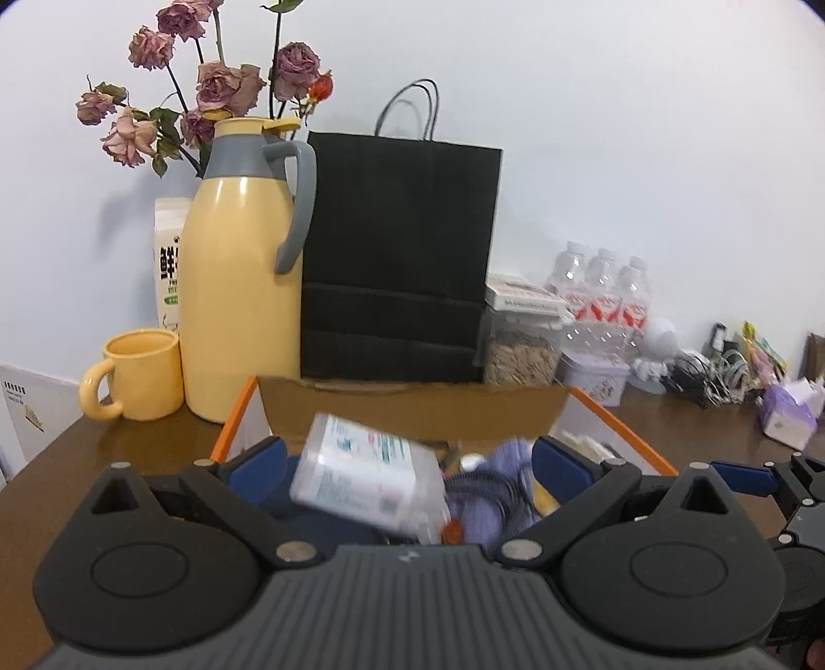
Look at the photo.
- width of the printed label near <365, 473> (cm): 5.6
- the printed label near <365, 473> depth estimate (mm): 201
